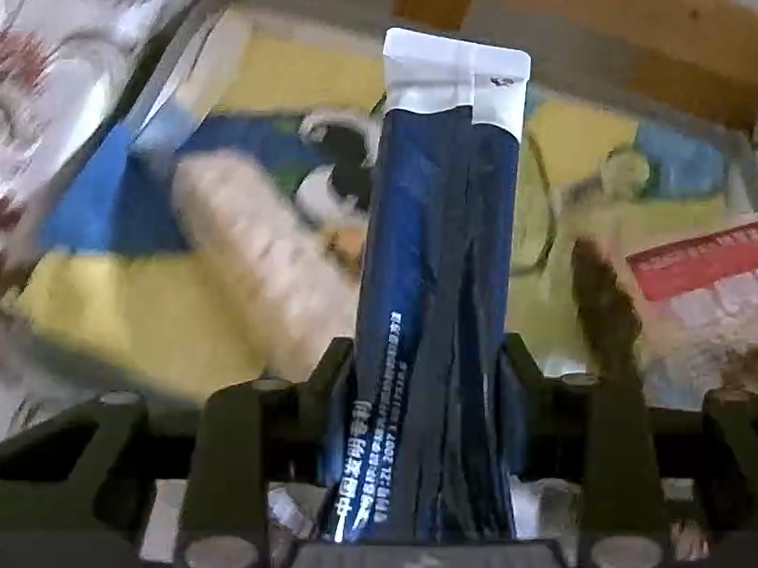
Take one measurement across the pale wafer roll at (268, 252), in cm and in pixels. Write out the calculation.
Real span ≈ 4.4 cm
Edge pixels: (218, 283), (308, 228)
Span in pixels = √((308 − 218)² + (283 − 228)²) = 105 px
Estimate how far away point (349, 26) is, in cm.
40.7
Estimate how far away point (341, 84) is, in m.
0.40
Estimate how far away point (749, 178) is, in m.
0.42
